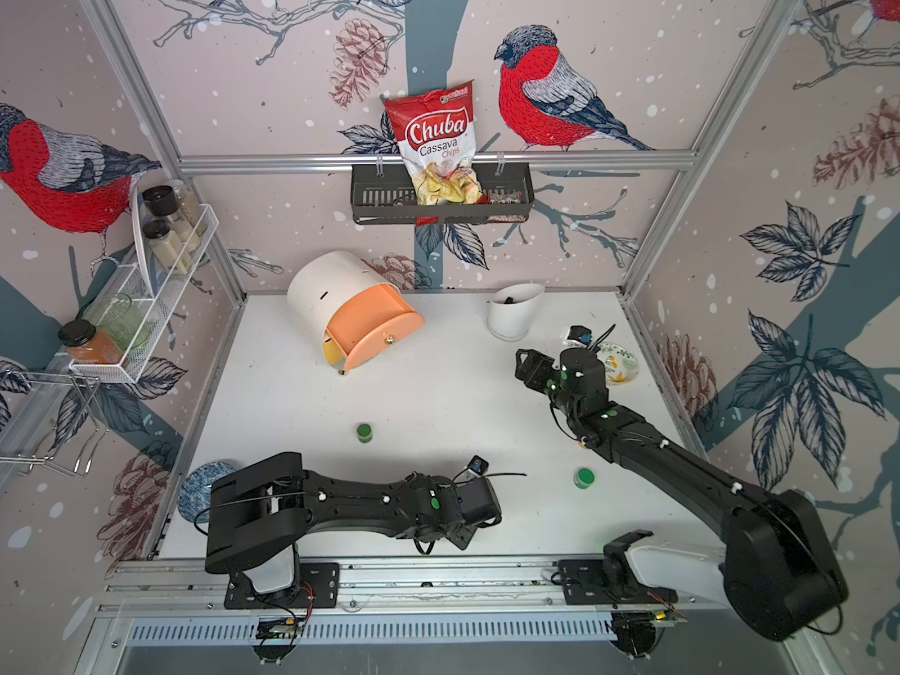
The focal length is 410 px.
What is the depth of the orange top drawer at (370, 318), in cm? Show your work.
Actual size ≈ 13.8 cm
Endpoints: (355, 291), (386, 346)
Size in the image = √((386 - 355)² + (346 - 291)²) = 63 px
Depth = focal length × actual size / size in the image = 410 × 13.8 / 63 = 89.8 cm
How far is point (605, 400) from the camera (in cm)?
66.0
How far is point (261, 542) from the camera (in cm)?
41.5
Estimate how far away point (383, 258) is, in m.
1.20
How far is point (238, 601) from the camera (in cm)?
72.9
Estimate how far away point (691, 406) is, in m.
1.01
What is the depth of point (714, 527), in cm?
46.5
